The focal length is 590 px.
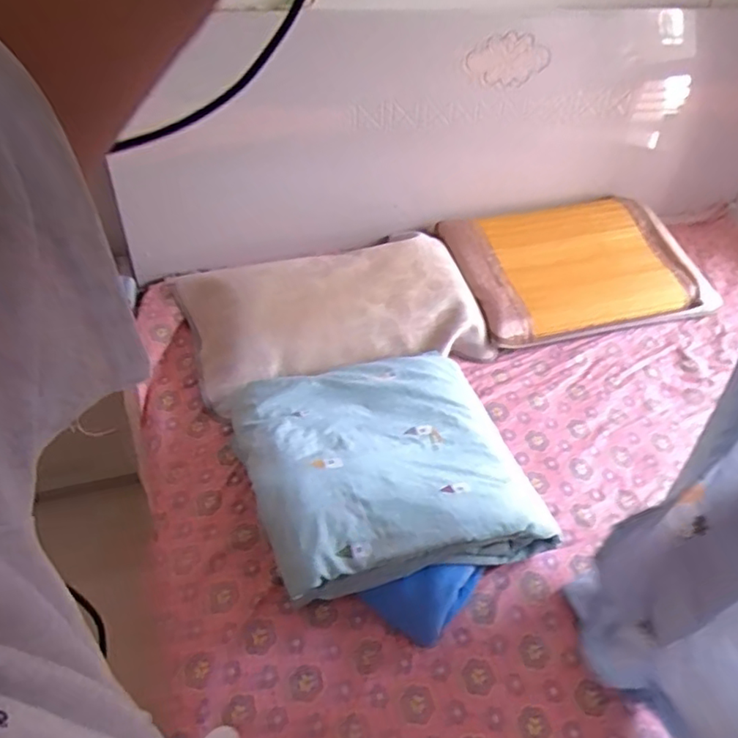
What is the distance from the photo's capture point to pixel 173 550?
1.016m

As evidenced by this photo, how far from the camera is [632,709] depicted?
888 millimetres

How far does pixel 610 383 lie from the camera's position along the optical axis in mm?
1320

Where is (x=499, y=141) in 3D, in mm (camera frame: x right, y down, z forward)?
(328, -570, 1472)

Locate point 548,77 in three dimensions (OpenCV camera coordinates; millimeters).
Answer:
(420, -679, 1370)

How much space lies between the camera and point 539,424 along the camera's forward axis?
1.238 metres

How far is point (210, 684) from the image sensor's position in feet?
2.853

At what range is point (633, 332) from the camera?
1418 millimetres

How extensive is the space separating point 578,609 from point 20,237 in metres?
0.995

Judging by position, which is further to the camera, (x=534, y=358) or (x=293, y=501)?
(x=534, y=358)

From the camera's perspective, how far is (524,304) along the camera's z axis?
53.83 inches

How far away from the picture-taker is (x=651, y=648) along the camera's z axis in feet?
3.066

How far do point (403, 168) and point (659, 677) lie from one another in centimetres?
115.4

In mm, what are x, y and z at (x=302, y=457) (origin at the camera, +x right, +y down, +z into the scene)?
(-110, 146, 970)

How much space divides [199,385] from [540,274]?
2.747 feet

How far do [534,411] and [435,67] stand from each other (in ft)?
2.471

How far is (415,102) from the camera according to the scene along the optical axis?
4.215ft

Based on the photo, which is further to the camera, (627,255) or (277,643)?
(627,255)

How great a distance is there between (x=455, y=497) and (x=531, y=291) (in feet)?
2.082

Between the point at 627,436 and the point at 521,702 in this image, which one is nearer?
the point at 521,702

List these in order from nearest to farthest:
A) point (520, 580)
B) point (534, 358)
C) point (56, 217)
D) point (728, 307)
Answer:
point (56, 217) → point (520, 580) → point (534, 358) → point (728, 307)

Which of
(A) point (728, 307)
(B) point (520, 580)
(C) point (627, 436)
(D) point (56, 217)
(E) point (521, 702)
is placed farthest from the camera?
(A) point (728, 307)

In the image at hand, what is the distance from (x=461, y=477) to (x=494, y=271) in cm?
57.8
